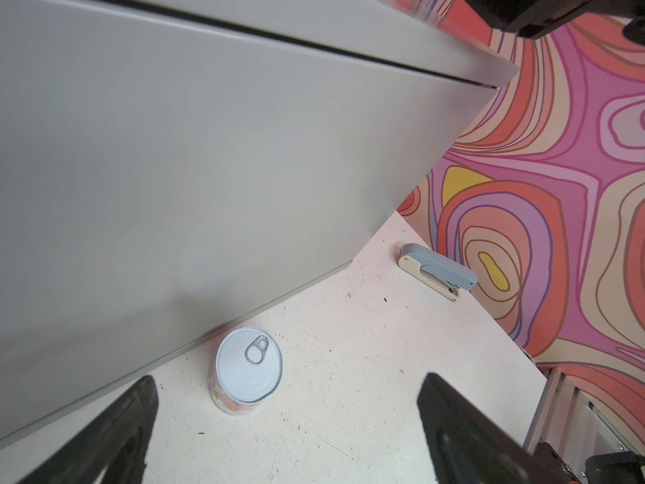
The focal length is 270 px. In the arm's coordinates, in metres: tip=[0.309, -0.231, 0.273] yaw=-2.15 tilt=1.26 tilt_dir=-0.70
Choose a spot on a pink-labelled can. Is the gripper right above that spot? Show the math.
Pink-labelled can: at (246, 368)
Spot straight below the gripper: (189, 474)
Offset right in the picture ≈ 0.033 m
Offset up in the picture ≈ 0.078 m
Picture right, in the arm's axes = (cos(yaw), sin(yaw)) = (cos(-2.15), sin(-2.15)) = (-0.547, -0.837)
Picture up, in the arm's axes = (-sin(yaw), cos(yaw)) = (0.837, -0.547)
Move = offset right · picture right + offset up · picture up = 0.033 · (-0.547, -0.837) + 0.078 · (0.837, -0.547) = (0.047, -0.070) m
Goal = tip + move = (0.309, -0.231) + (0.047, -0.070) = (0.356, -0.301) m
Length of the move = √(0.047² + (-0.070)²) = 0.084 m
Lined up (within 0.02 m)? 0.084 ≥ 0.02, so no
